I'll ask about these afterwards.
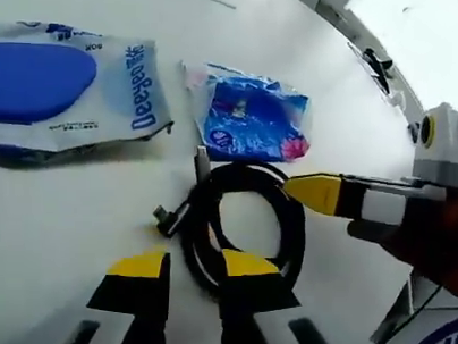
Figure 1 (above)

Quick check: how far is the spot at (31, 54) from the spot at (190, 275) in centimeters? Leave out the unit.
19.1
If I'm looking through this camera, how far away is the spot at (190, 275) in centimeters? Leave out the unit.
13.7
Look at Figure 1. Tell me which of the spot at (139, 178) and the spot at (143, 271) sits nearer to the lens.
spot at (143, 271)
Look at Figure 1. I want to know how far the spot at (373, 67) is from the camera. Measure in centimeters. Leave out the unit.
120.7
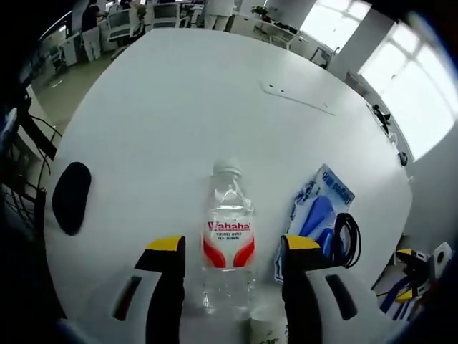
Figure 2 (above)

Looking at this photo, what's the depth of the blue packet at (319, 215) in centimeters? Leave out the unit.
20.3
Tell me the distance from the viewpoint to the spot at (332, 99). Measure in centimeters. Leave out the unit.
47.4
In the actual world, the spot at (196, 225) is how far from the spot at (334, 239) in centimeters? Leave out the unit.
19.4
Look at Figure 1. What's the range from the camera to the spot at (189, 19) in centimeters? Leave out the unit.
26.2
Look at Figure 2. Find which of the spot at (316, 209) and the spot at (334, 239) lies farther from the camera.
spot at (316, 209)
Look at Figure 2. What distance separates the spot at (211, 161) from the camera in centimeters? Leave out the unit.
20.5
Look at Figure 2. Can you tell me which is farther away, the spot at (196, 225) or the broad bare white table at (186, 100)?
broad bare white table at (186, 100)
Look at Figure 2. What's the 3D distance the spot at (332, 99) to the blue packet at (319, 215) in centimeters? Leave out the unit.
52.7
